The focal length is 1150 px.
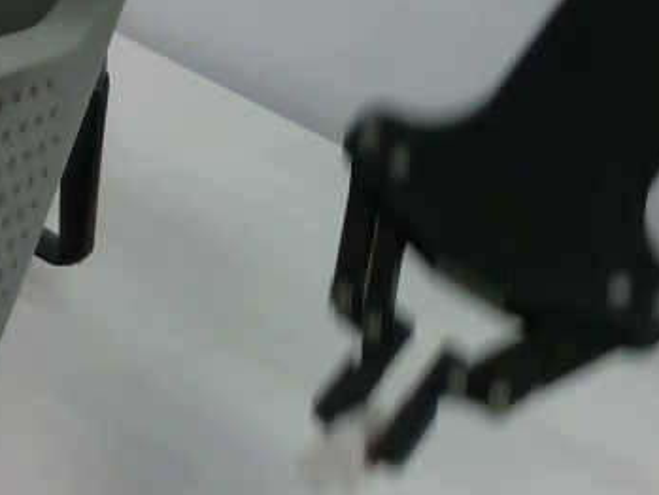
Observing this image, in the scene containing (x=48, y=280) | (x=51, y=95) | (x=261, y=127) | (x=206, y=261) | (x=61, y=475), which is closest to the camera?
(x=51, y=95)

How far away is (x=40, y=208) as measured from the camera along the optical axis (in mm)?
328

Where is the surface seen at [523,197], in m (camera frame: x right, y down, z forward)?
(0.050, -0.013, 0.298)

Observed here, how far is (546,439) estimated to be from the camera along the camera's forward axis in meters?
0.564

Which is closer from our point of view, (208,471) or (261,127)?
(208,471)

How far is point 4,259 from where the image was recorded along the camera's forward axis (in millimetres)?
316

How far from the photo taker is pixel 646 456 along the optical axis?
1.953 ft

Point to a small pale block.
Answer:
[337, 458]

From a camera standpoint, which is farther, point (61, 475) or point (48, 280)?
point (48, 280)

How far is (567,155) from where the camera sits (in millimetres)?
296

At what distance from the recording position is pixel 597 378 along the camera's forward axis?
667mm

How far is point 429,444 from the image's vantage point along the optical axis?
0.506 metres

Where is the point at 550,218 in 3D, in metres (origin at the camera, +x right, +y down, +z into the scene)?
(0.056, -0.007, 0.297)

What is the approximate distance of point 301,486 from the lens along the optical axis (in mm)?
432

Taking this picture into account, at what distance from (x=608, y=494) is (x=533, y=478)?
0.043 metres

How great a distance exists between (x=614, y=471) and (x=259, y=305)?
0.191 metres

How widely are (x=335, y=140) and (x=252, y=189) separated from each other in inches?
8.44

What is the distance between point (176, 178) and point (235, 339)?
0.181 metres
